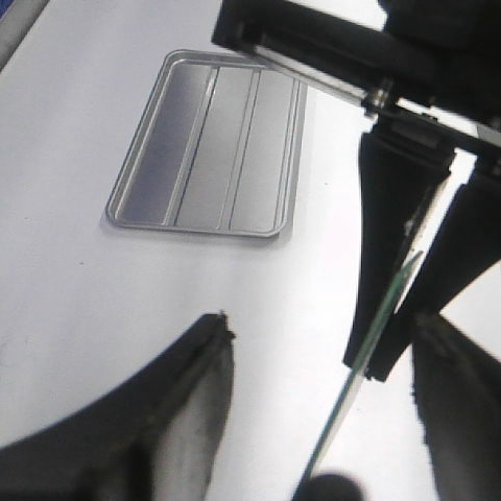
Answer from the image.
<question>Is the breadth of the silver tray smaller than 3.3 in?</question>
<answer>no</answer>
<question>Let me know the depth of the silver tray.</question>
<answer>18.1 in</answer>
